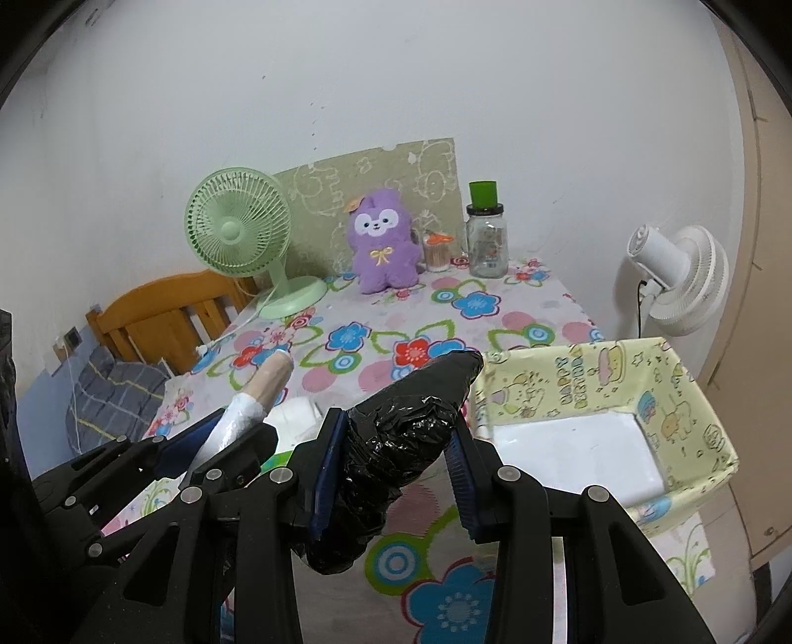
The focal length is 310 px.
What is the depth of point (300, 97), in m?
0.501
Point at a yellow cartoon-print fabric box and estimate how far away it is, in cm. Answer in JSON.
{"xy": [642, 376], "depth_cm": 22.6}
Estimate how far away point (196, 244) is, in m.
0.484
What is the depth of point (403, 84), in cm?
48.4
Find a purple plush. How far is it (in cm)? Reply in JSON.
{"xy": [377, 231], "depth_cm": 58.2}
